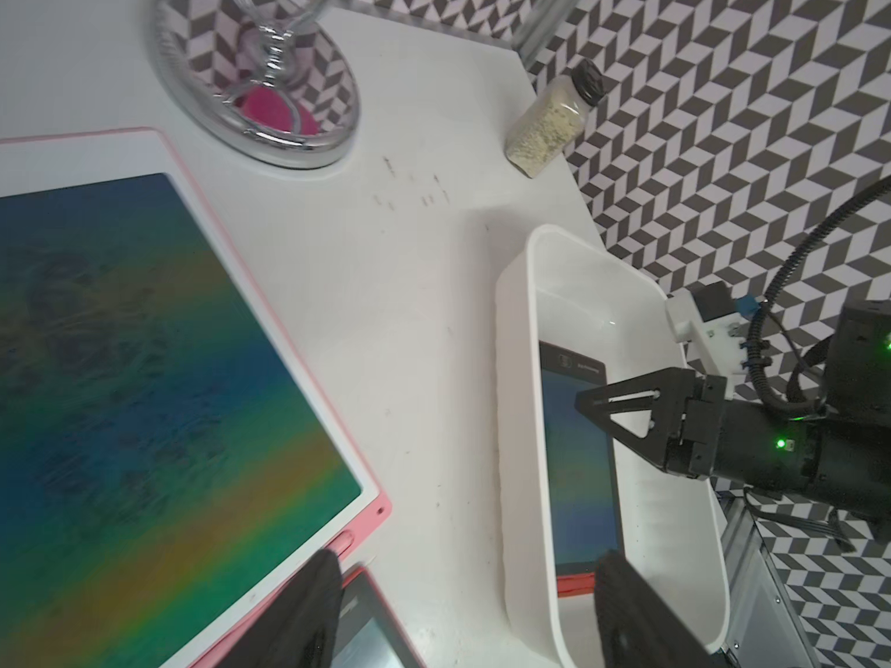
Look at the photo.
Reading the image from left to right, which do you come to first, the small spice bottle at (554, 119) or the tablet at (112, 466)? Answer in JSON.
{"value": "the tablet"}
Would the tablet have a smaller row number than the small spice bottle at (554, 119) in an image array where row 0 is the top? Answer in JSON.
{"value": "no"}
Is pulling the small spice bottle at (554, 119) to the right in the photo a way to move it away from the tablet? Answer in JSON.
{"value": "yes"}
Turn the image a quarter turn anticlockwise: which of the tablet or the small spice bottle at (554, 119) is then nearer the left-hand edge? Answer in JSON.
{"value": "the small spice bottle"}
Pulled directly away from the camera, would the small spice bottle at (554, 119) lead the way ahead of the tablet? Answer in JSON.
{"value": "yes"}
